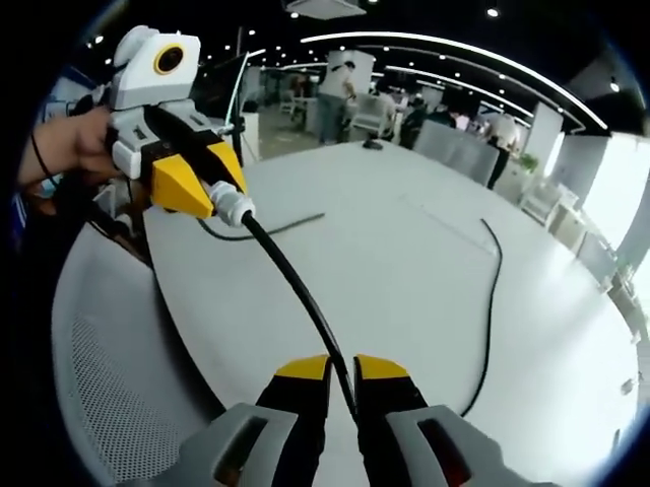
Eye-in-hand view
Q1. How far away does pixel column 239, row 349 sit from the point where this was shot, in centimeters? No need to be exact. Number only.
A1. 23

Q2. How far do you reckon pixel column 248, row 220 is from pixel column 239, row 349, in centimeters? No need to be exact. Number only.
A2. 20

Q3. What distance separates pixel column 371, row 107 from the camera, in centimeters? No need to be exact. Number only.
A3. 250

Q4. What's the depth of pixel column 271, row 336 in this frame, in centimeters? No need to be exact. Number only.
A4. 25

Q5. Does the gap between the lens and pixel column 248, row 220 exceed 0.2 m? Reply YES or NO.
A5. NO

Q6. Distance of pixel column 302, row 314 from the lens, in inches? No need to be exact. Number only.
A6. 11

